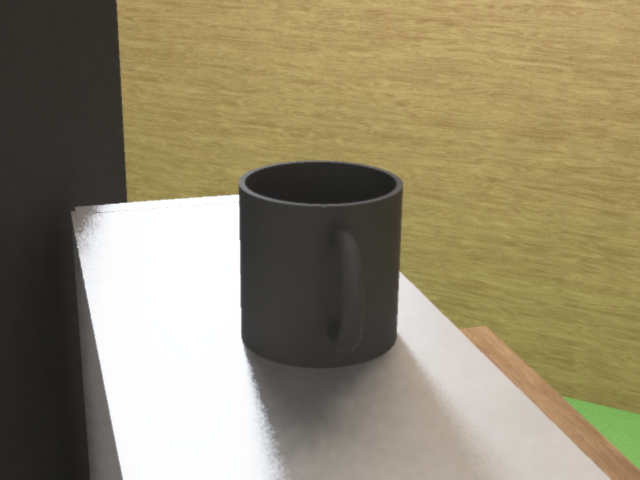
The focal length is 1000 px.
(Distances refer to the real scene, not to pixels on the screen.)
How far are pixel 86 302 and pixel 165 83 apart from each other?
2947 millimetres

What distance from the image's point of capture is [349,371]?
481 millimetres

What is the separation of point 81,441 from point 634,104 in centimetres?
225.8

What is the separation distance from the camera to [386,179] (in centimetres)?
51.2

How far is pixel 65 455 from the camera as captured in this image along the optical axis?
766 mm

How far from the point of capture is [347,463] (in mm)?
404

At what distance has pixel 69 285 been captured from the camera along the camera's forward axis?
74.7cm

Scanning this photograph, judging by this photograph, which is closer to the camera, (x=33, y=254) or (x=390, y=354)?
(x=390, y=354)

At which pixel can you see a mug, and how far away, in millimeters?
(307, 262), 466 millimeters

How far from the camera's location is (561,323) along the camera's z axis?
118.49 inches

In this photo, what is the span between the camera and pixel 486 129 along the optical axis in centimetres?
294.4

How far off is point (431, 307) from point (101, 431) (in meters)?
0.19

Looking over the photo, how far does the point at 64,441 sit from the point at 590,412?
8.076 ft

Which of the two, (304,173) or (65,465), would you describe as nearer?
(304,173)

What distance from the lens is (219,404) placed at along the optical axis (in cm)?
44.9

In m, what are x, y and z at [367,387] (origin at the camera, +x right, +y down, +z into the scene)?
(0.022, 0.069, 0.466)

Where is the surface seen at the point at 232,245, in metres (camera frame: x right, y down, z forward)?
(-0.057, 0.004, 0.647)

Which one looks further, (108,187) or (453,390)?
(108,187)
